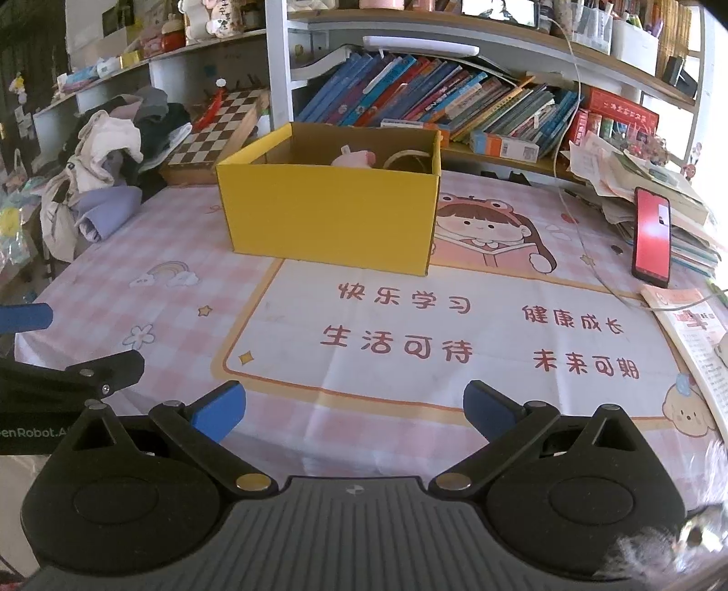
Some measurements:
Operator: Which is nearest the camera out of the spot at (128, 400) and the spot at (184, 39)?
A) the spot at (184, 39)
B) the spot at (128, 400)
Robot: B
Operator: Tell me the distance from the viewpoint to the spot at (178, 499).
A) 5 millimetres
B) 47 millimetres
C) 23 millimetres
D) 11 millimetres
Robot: B
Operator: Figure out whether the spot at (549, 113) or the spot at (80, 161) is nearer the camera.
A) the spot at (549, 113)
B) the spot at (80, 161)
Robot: B
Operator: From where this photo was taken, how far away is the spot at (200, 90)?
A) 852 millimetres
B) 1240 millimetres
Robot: A
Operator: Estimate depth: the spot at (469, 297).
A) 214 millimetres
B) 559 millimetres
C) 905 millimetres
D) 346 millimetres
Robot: D
